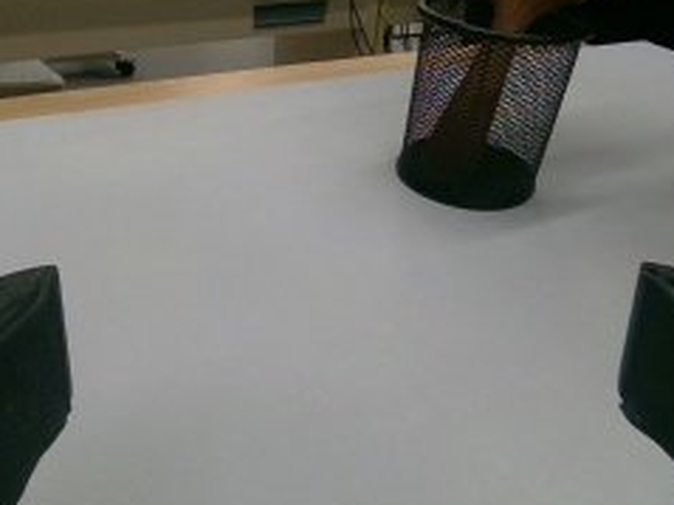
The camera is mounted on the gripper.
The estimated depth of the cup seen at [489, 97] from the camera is 32cm.
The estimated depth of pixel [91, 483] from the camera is 19cm.
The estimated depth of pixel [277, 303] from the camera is 27cm.
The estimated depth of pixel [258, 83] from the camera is 53cm.
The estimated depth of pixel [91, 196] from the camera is 32cm.
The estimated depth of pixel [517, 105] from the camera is 32cm.
